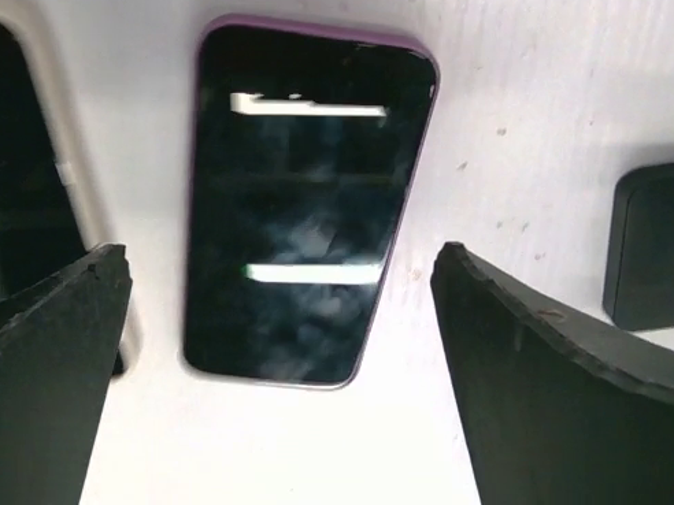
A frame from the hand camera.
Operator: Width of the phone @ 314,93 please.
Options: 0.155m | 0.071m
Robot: 0.071m
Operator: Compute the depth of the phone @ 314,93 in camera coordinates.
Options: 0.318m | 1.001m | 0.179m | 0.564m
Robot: 0.179m
